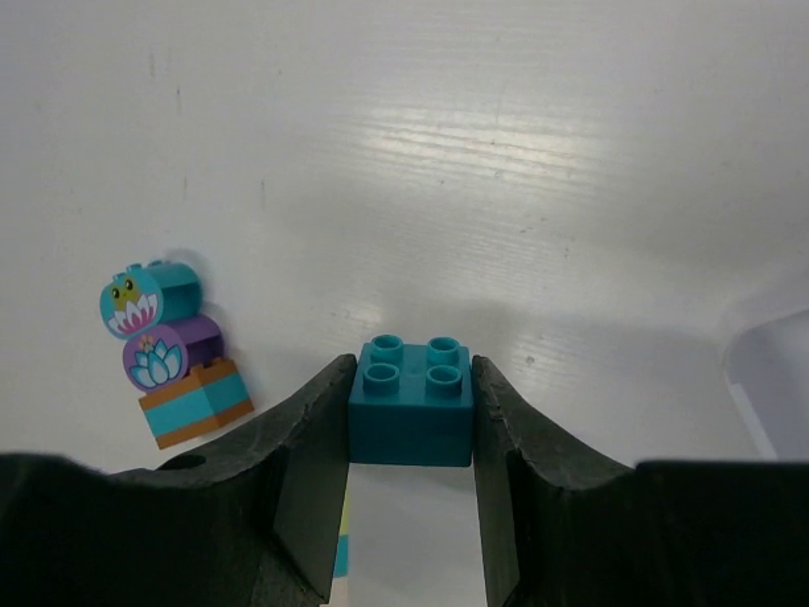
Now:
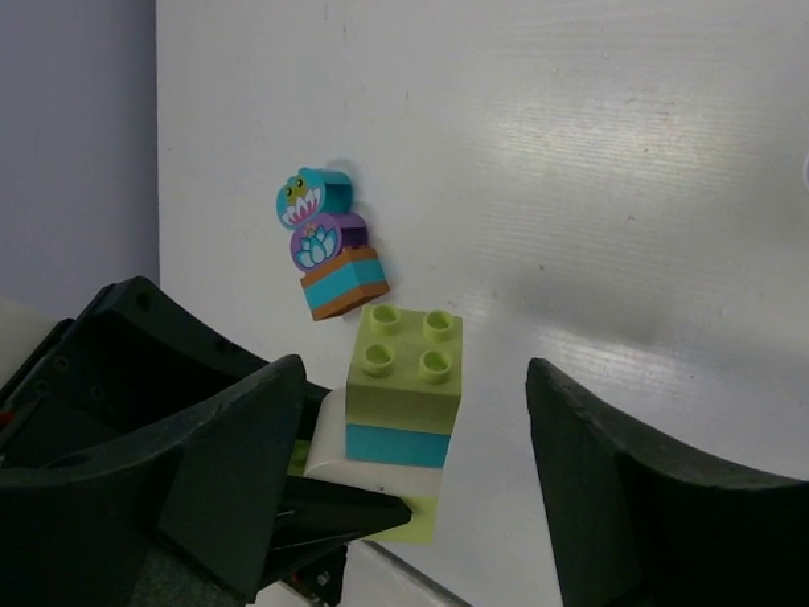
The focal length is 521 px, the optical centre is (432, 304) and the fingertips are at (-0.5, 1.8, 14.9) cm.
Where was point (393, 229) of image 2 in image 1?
[254, 340]
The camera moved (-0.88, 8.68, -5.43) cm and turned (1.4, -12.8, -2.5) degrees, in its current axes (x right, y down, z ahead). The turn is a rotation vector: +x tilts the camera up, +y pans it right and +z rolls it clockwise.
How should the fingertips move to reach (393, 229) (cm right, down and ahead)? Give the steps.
In image 1: (254, 340)
Lens distortion: small
With the camera's turn undone = (254, 340) rotated by (-1.4, 12.8, 2.5) degrees = (375, 346)
Shift in y = 346 - 229 = 117 px
Pixels from centre = 346 - 304 = 42 px
Depth = (focal length * move down - pixels from centre * move ahead) / shift = (521 * 8.68 - 42 * (-5.43)) / 117 = (4522.28 - (-228.06)) / 117 = 4750.34 / 117 = 40.6 cm
Right of the camera = (x - centre x) * depth / focal length = (393 - 432) * 40.6 / 521 = -3.0 cm
Down from the camera = (y - centre y) * depth / focal length = (229 - 304) * 40.6 / 521 = -5.8 cm
From the fingertips = (right, down, depth) - fingertips = (-3.0, -5.8, 40.6) - (-0.5, 1.8, 14.9) = (-2.5, -7.6, 25.7) cm
Between the fingers? no
